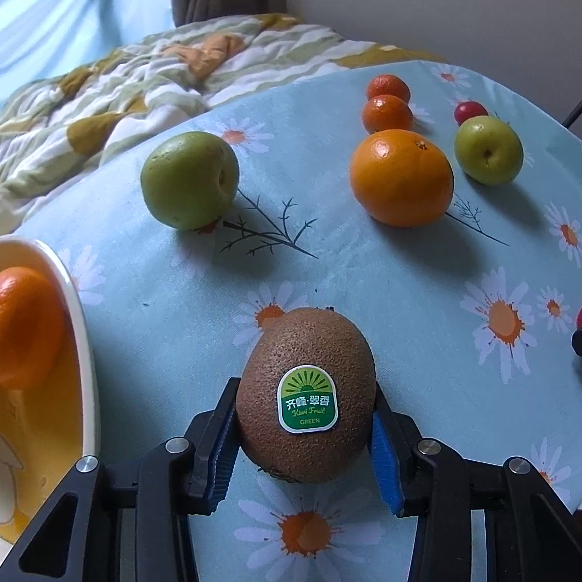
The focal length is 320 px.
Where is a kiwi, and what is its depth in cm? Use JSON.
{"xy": [305, 398], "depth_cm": 9.2}
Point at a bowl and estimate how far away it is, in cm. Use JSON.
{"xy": [50, 421], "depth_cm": 11.2}
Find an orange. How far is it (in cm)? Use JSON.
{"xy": [401, 177], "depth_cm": 13.7}
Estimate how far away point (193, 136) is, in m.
0.13
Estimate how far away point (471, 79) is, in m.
0.27
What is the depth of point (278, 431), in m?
0.09
